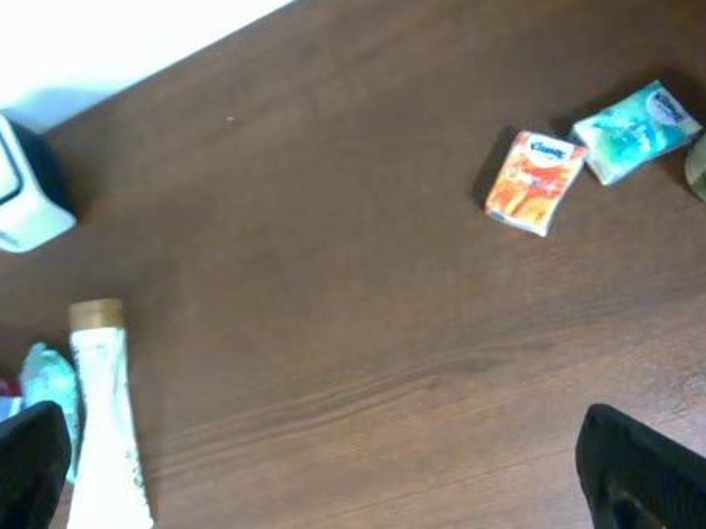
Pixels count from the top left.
1. Distance of the white tube at (108, 497) from the gripper fingertips in m? A rough figure will do.
~0.44 m
2. left or right of the gripper, the orange pack at (542, 167)?
right
3. How far does the arm still need to advance before the fingertips are even with the orange pack at (542, 167) in m? A rough figure will do.
~0.32 m
